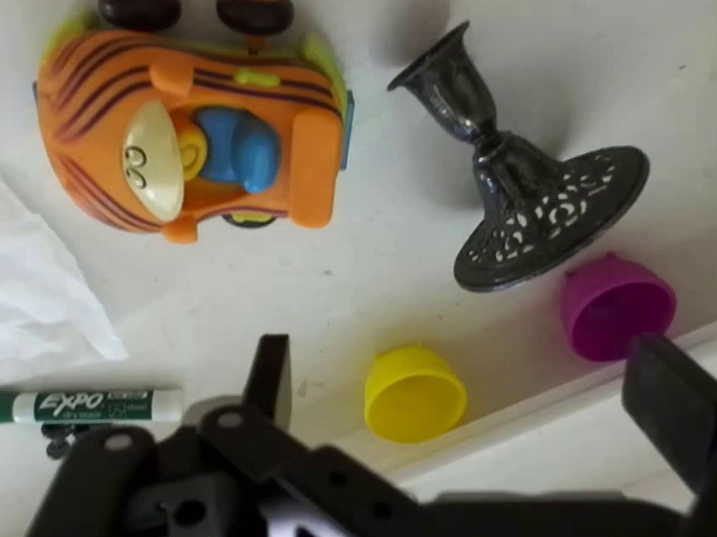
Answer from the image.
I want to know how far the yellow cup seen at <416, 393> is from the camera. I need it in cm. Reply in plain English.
The yellow cup seen at <416, 393> lies at roughly 36.2 cm from the camera.

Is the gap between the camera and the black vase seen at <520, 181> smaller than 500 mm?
yes

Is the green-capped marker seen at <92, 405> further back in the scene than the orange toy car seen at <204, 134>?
yes

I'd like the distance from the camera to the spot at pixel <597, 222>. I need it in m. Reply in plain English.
The spot at pixel <597, 222> lies at roughly 0.241 m from the camera.

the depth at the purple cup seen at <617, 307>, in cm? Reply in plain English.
The purple cup seen at <617, 307> appears at a camera distance of 36.2 cm.

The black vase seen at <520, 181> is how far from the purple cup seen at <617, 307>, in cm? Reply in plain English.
The actual distance between the purple cup seen at <617, 307> and the black vase seen at <520, 181> is close to 14.4 cm.

